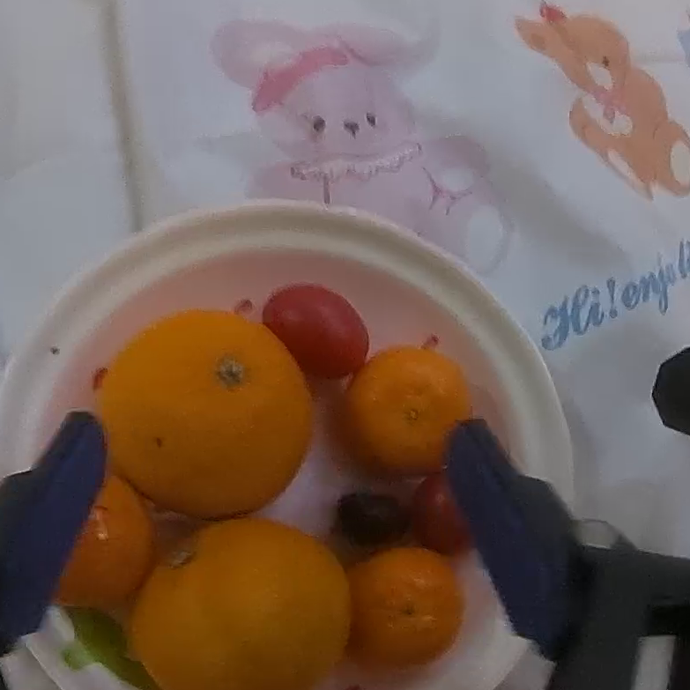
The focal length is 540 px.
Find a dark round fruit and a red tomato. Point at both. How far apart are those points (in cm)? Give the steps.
Dark round fruit: pixel (367, 517), depth ≈ 16.0 cm
Red tomato: pixel (322, 330), depth ≈ 17.6 cm
Gap across the image ≈ 6.1 cm
Depth gap = 17.6 - 16.0 = 1.6 cm
Straight-line distance = √(gap across the image² + depth gap²) = √(6.1² + 1.6²) = 6.3 cm
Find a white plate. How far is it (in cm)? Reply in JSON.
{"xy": [225, 259], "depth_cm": 19.0}
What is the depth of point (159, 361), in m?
0.143
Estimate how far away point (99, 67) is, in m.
0.218
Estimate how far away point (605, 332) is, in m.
0.196
